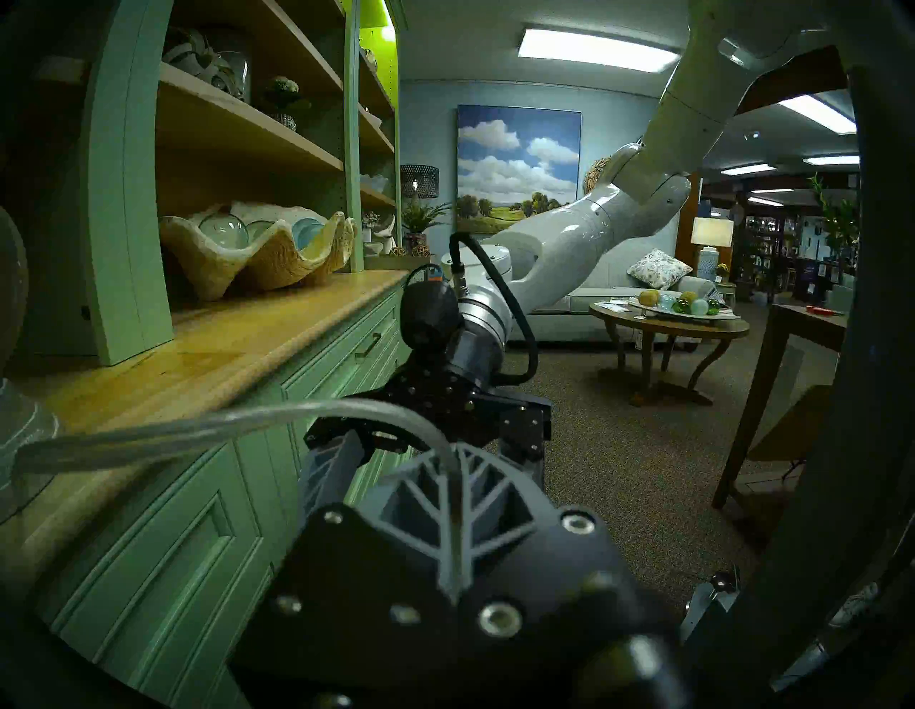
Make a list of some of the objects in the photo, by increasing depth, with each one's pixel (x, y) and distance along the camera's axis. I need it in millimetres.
1. giant clam shell bowl: [270, 247], 607 mm
2. glass ball: [227, 231], 613 mm
3. glass ball: [255, 229], 677 mm
4. glass ball: [304, 231], 840 mm
5. round wooden coffee table: [725, 331], 1583 mm
6. white sofa: [569, 319], 2760 mm
7. patterned throw pillow: [658, 269], 2856 mm
8. white table lamp: [711, 233], 2856 mm
9. green potted plant: [416, 217], 2913 mm
10. black lamp: [417, 181], 3066 mm
11. landscape painting: [514, 164], 3130 mm

